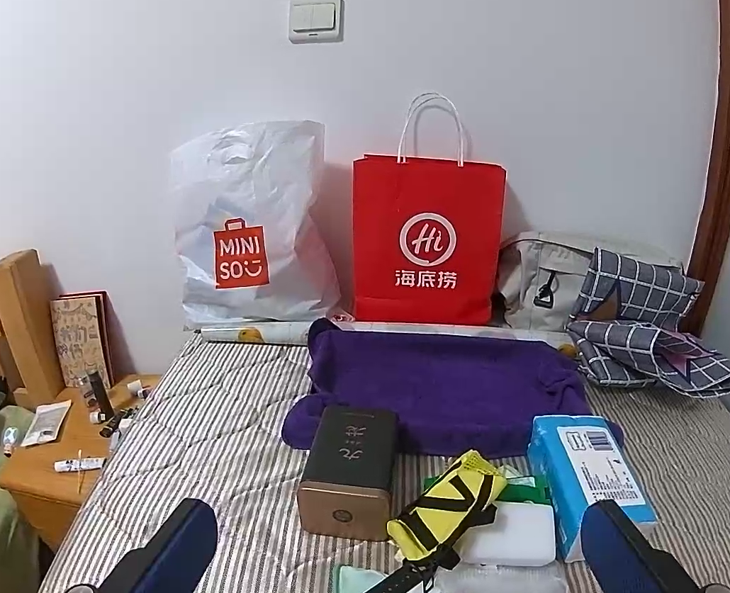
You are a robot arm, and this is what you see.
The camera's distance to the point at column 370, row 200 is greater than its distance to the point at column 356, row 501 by 31.3 cm.
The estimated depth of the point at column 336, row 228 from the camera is 78.3 cm.
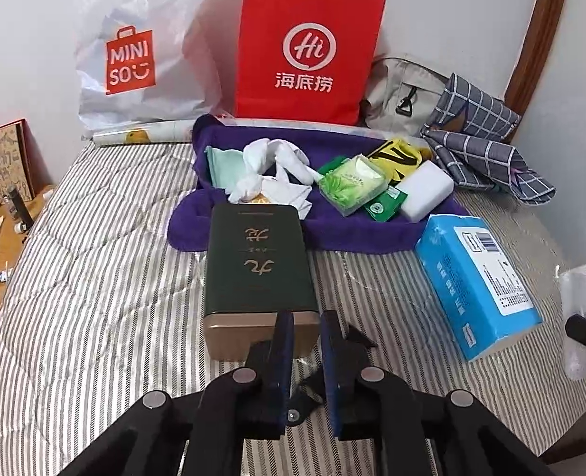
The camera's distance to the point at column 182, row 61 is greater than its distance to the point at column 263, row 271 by 13.8 cm.
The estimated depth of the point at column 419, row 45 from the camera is 50.2 cm.
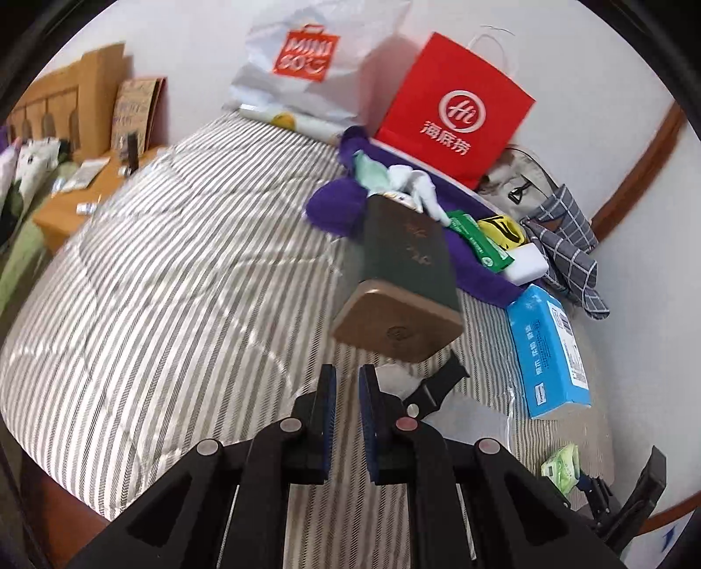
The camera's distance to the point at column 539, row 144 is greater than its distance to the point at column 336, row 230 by 18.4 cm.
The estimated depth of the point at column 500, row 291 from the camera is 29.5 cm.
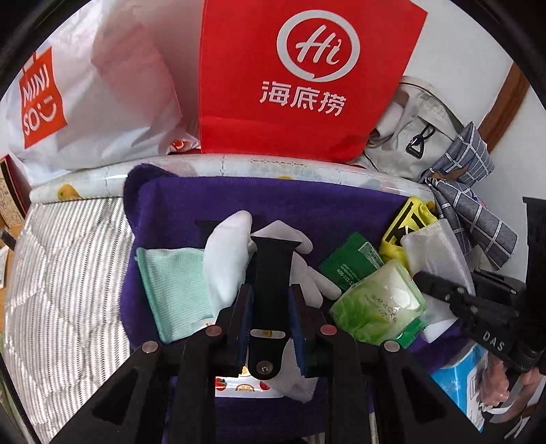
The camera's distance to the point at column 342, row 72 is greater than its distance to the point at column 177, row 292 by 2.9 cm.
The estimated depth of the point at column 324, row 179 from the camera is 20.6 cm.
